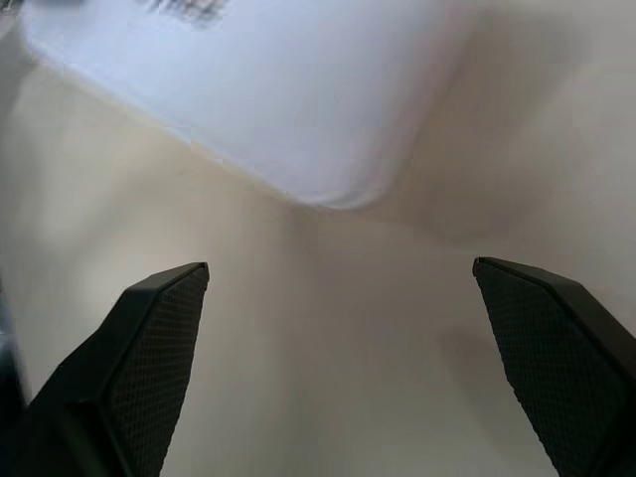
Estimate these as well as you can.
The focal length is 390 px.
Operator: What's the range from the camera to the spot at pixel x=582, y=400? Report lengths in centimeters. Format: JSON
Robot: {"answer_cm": 6.3}
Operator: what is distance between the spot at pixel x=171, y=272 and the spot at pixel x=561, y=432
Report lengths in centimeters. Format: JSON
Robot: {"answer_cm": 8.3}
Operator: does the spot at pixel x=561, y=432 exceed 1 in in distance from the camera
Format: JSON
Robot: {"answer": true}
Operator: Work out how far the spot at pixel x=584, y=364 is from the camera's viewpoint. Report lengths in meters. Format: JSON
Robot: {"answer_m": 0.062}
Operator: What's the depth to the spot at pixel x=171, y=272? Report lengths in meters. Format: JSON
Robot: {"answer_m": 0.091}
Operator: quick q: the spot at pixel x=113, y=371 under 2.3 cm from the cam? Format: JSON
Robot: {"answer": false}
